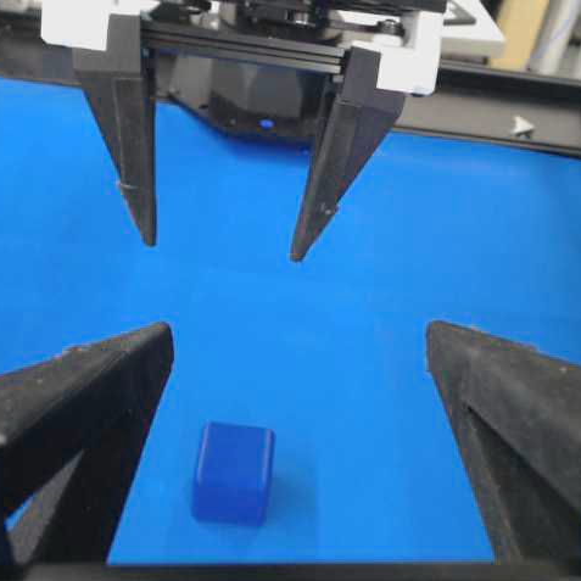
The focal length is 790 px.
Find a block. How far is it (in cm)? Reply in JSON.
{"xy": [233, 471], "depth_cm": 40.5}
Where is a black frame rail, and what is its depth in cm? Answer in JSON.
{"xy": [559, 121], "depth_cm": 85.9}
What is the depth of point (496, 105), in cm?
86.9
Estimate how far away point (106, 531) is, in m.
0.12
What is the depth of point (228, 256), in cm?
60.3
